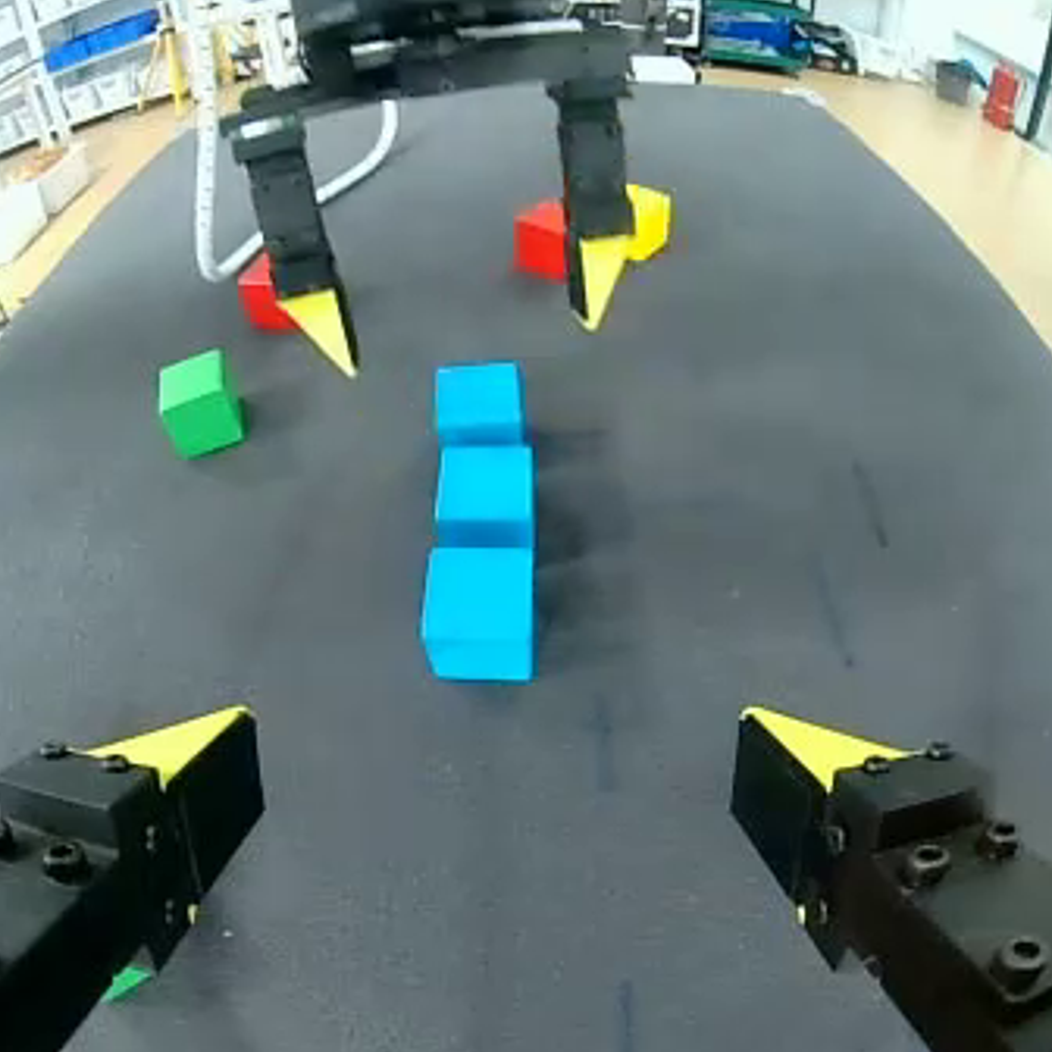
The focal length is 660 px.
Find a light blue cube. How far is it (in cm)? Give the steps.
Position in the image: (483, 480)
Edges: (436, 497), (533, 497)
Size in the image = 533 - 436 = 97 px
Actual size ≈ 3.0 cm
Distance = focal length * actual size / size in the image = 660 * 3.0 / 97 = 20.4 cm
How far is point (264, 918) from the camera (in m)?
0.15
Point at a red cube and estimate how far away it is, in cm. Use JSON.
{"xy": [540, 230], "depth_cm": 31.9}
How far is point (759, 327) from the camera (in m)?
0.30
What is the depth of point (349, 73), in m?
0.17
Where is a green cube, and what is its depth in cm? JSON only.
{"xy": [198, 386], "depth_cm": 24.9}
